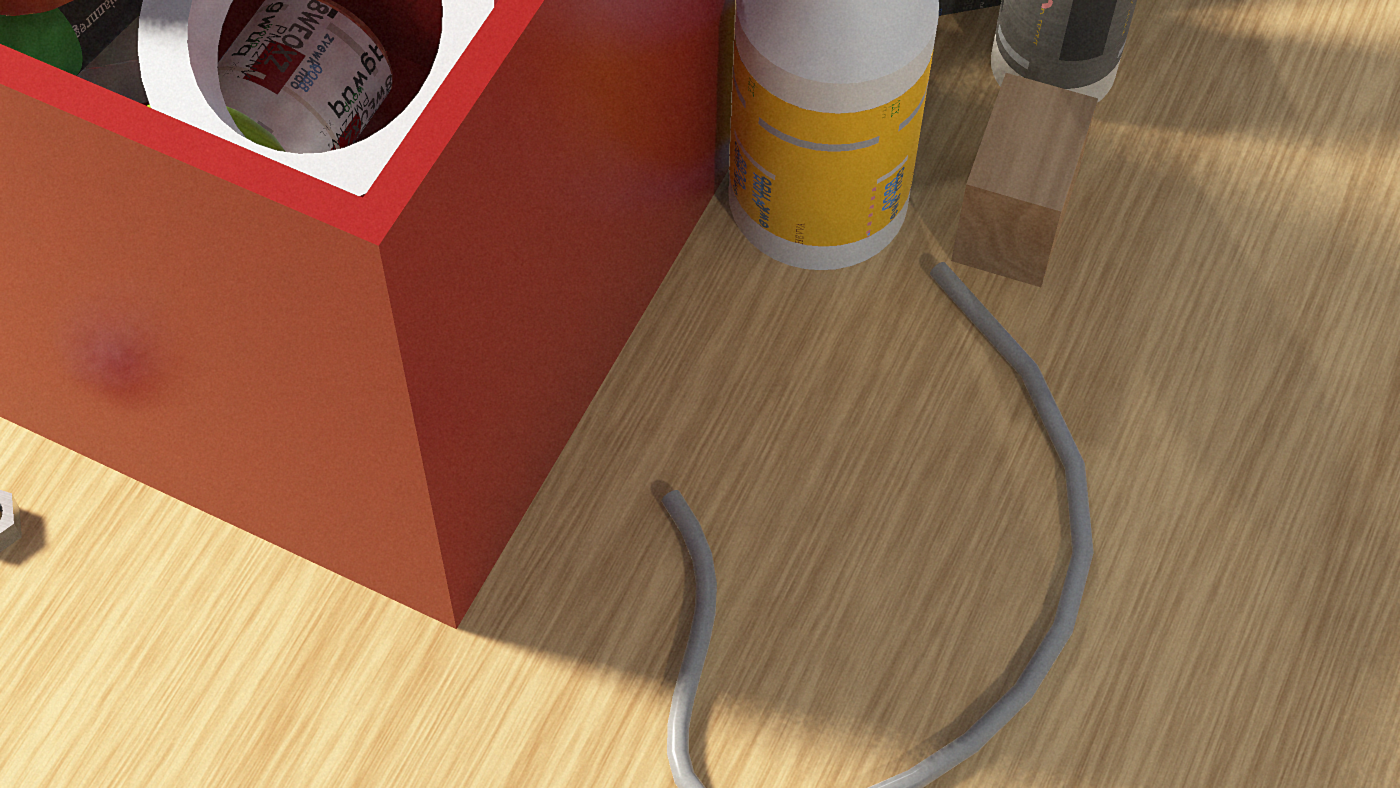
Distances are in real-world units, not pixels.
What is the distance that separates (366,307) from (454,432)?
86 millimetres

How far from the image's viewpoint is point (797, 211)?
0.75 m

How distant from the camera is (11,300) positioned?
0.66m

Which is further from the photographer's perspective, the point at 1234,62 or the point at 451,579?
the point at 1234,62

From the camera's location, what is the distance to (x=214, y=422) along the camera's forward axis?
0.66 meters

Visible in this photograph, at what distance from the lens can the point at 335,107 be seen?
0.76 metres

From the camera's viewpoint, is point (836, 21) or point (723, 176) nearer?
point (836, 21)

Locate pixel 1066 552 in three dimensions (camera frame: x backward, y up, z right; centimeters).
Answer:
(-72.9, -5.2, 11.9)

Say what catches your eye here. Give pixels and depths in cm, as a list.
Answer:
- block [1023, 179]: 74.6 cm

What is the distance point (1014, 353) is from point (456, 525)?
20.8cm

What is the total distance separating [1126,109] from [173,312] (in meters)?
0.37

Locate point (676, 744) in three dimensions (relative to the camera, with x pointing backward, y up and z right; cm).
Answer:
(-68.8, -10.8, -0.7)

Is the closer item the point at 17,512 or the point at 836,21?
the point at 836,21

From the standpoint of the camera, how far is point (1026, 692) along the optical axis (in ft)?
2.29

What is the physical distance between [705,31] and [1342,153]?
0.26 metres

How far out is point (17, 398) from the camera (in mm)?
727

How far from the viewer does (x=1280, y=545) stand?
2.400 ft

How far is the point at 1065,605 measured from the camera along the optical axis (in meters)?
0.71
